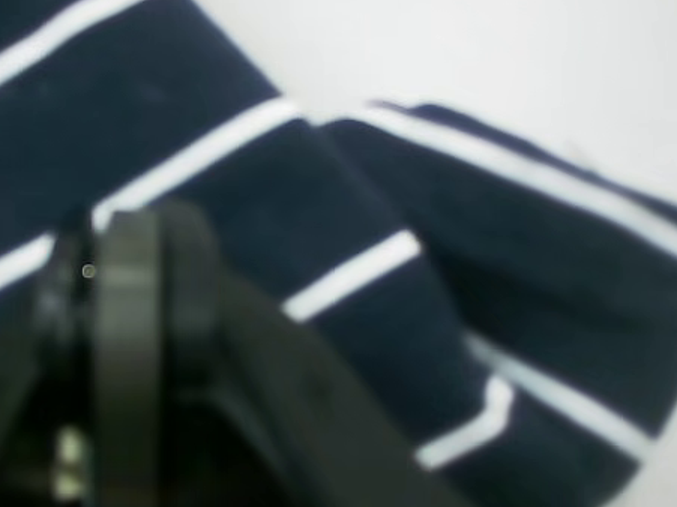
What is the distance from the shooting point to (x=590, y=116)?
171mm

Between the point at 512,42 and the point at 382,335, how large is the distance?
0.267 feet

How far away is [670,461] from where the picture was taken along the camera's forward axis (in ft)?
0.51

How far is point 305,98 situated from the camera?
177 millimetres

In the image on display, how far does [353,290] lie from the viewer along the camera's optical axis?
122mm

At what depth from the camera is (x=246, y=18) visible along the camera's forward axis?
0.18 m

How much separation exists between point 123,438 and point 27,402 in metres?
0.01

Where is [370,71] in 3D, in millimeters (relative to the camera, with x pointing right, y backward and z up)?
(5, -178, 37)

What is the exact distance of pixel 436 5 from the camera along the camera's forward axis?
180 mm

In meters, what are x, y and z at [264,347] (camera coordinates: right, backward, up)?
(-0.008, -0.088, -0.010)

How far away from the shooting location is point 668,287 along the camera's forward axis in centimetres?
12.9

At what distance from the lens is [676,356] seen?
0.13 m

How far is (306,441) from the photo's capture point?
7.5 cm

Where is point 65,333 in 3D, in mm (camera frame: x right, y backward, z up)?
(-31, -89, -9)
